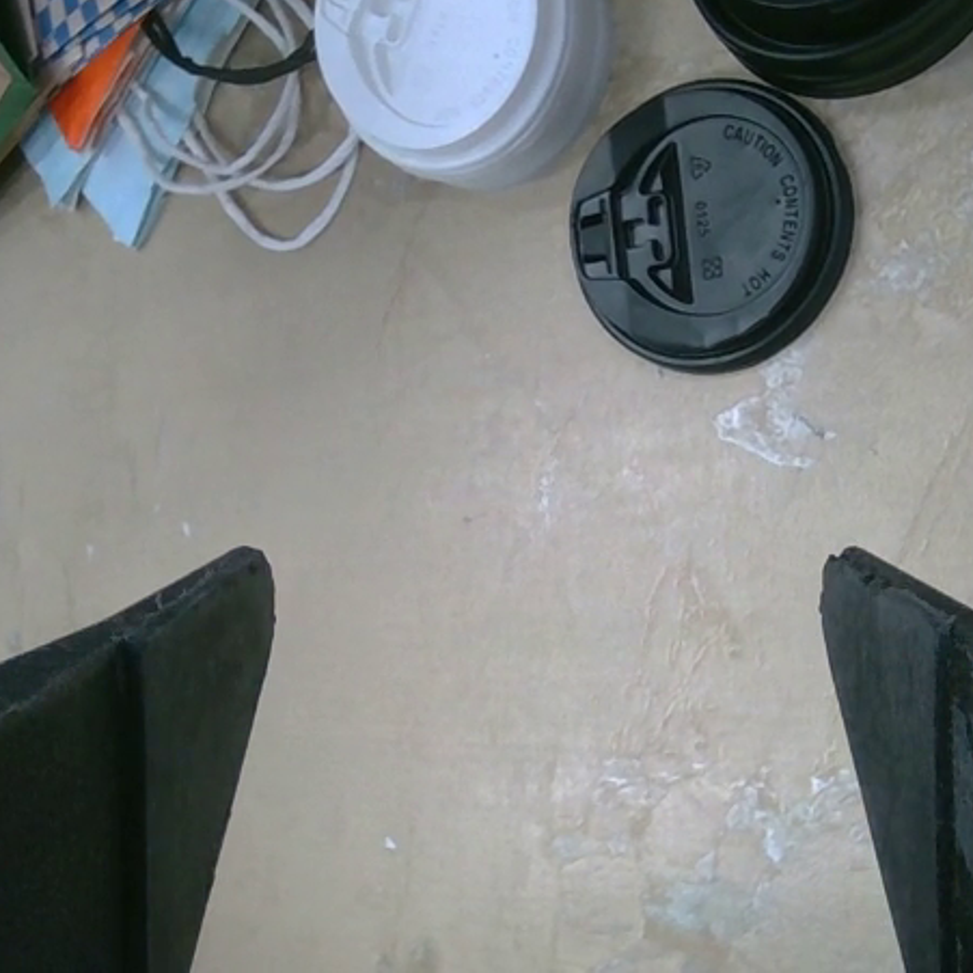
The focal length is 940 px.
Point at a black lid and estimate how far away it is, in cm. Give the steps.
Position in the image: (713, 212)
Edge pixels: (668, 91), (758, 361)
Size in pixels = √((758 - 668)² + (361 - 91)²) = 285 px
True size ≈ 8.6 cm
Distance from the camera = focal length × true size / size in pixels = 940 × 8.6 / 285 = 28.4 cm
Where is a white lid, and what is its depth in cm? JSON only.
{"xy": [428, 1], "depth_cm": 29.0}
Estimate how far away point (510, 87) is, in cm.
28.2
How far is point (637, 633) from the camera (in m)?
0.318
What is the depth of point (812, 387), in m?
0.285
